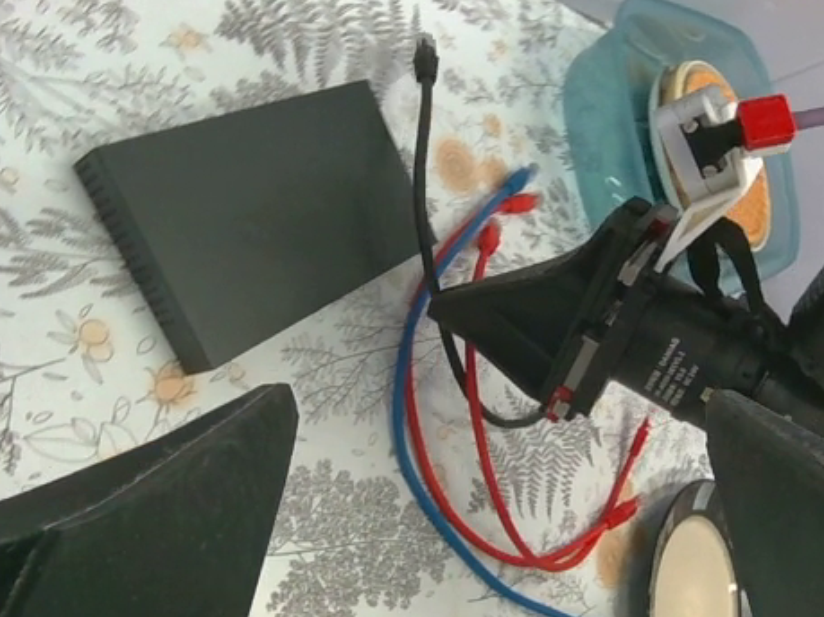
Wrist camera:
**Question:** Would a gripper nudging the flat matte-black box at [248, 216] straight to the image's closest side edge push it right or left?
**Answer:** left

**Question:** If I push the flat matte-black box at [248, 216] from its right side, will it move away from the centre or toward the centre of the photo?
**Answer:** away from the centre

